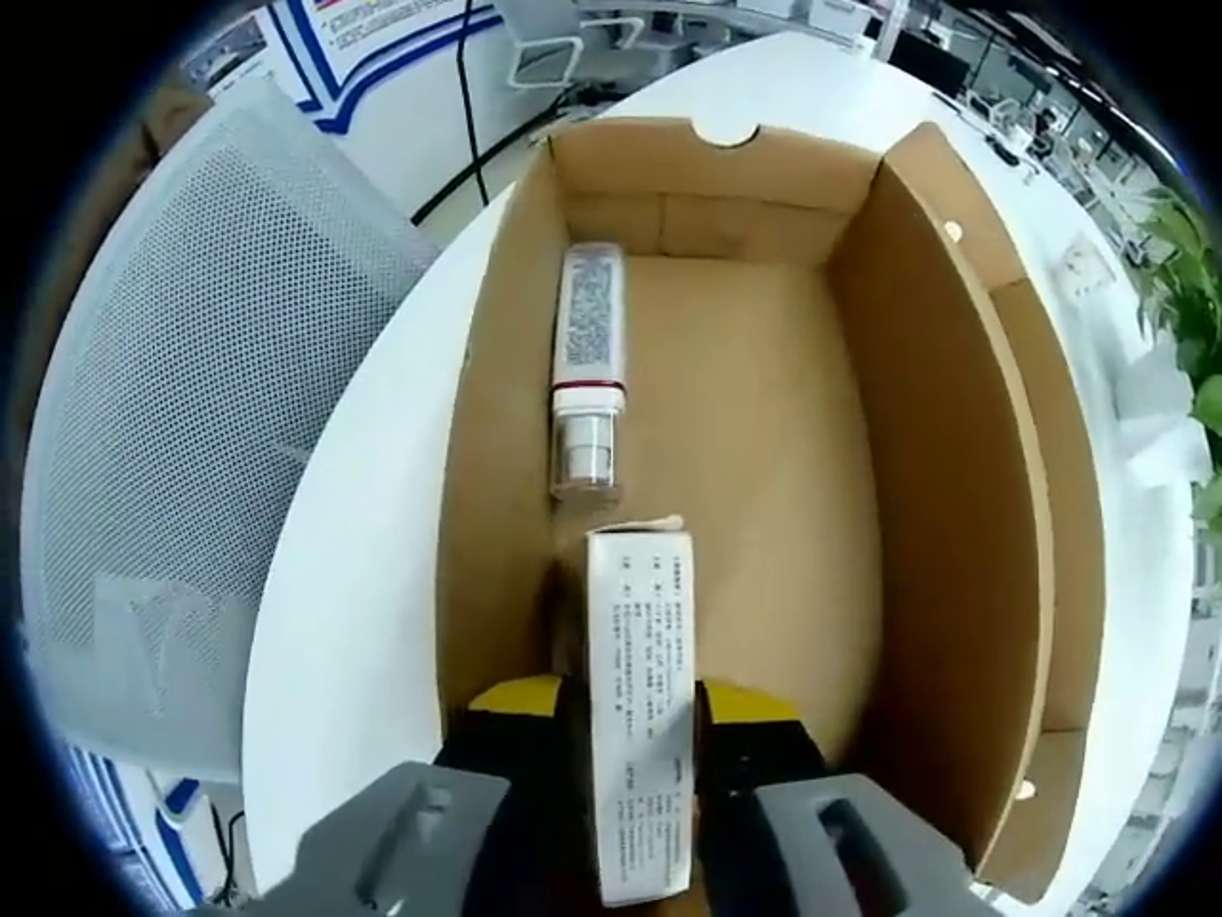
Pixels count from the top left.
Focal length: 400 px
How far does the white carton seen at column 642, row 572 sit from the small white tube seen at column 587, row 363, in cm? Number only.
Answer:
9
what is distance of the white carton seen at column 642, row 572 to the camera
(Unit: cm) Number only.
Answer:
9
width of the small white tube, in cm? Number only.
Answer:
3
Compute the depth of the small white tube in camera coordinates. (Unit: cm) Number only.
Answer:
15
